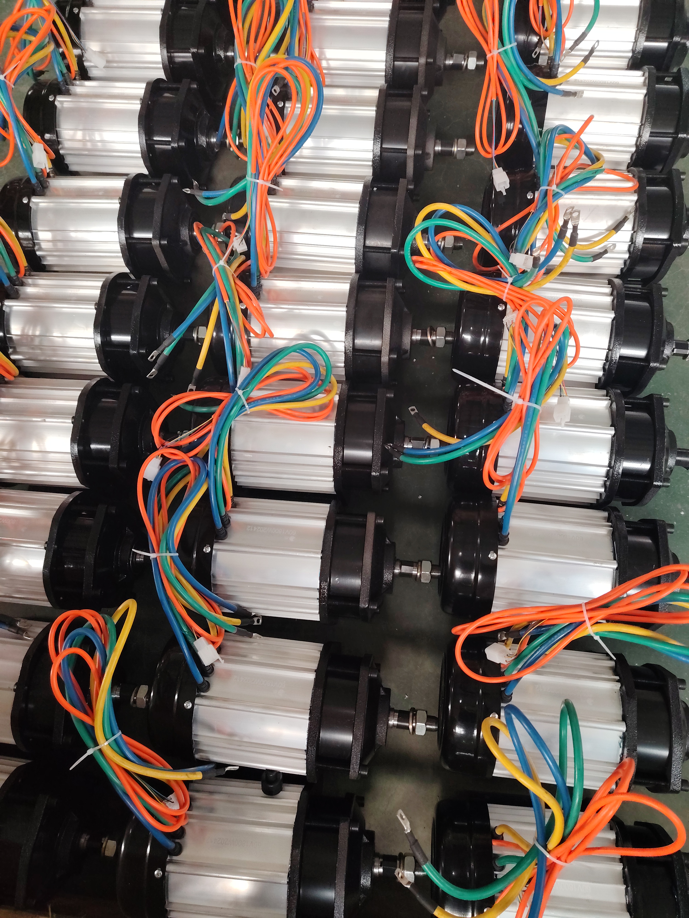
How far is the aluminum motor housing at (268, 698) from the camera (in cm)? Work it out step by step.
Endpoints: (149, 697), (388, 719)
Actual size ~ 26.1 cm
Apparent size = sqrt((388 - 149)**2 + (719 - 697)**2) = 240 px
Focal length ~ 640 px
Distance from the camera = focal length * actual size / apparent size = 640 * 26.1 / 240 = 69.6 cm
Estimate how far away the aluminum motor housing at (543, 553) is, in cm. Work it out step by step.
Endpoints: (440, 559), (677, 559)
Actual size ~ 26.3 cm
Apparent size = 677 - 440 = 237 px
Distance from the camera = focal length * actual size / apparent size = 640 * 26.3 / 237 = 71.0 cm
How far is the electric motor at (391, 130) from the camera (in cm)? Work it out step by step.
Endpoints: (312, 132), (474, 149)
Actual size ~ 24.0 cm
Apparent size = sqrt((474 - 312)**2 + (149 - 132)**2) = 163 px
Distance from the camera = focal length * actual size / apparent size = 640 * 24.0 / 163 = 94.2 cm
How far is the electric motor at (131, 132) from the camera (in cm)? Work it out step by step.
Endpoints: (31, 126), (217, 126)
Actual size ~ 28.0 cm
Apparent size = 217 - 31 = 186 px
Distance from the camera = focal length * actual size / apparent size = 640 * 28.0 / 186 = 96.3 cm
